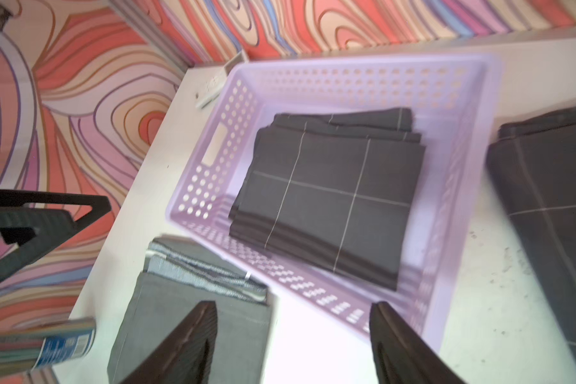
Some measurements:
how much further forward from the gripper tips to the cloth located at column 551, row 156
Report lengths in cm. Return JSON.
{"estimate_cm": 13}

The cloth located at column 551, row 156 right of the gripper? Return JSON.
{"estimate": true}

